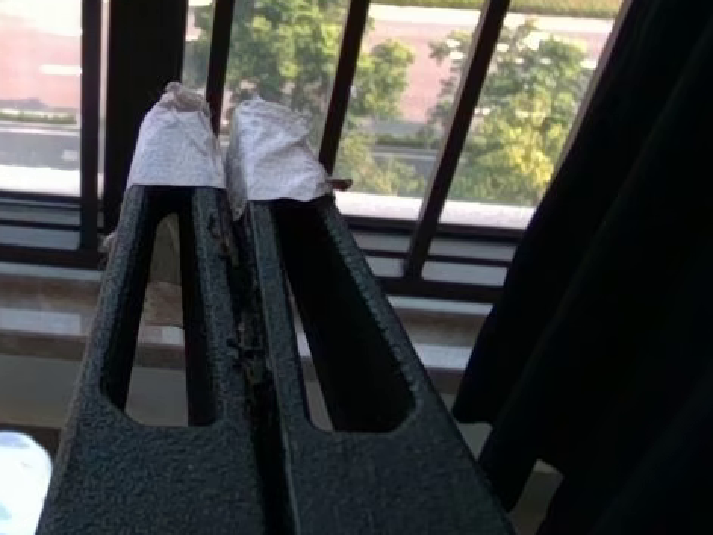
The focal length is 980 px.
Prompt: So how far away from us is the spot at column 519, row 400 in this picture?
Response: 658 mm

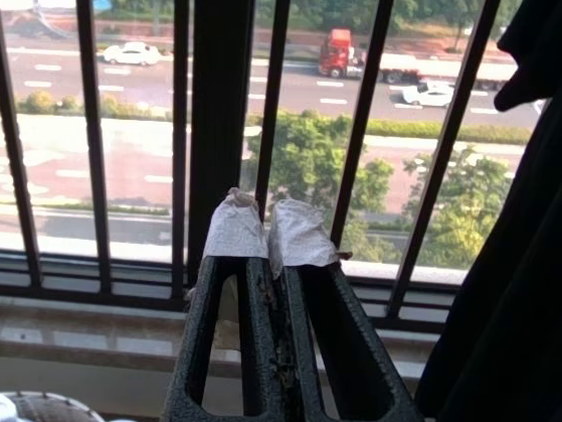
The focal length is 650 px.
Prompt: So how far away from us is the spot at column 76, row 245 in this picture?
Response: 1128 mm

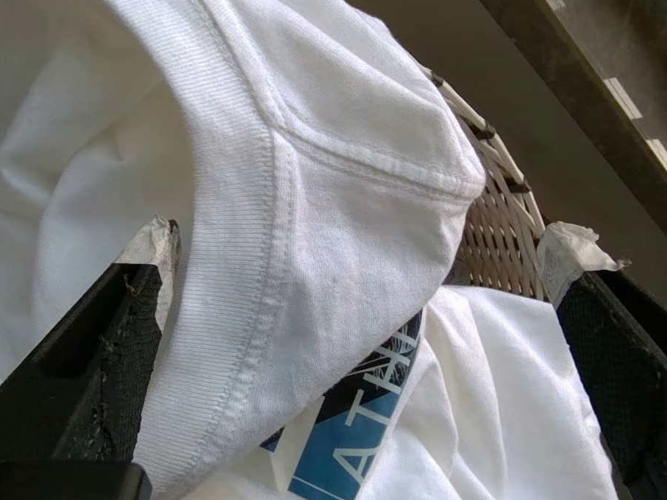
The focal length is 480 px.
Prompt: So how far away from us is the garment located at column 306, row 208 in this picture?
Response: 115 mm

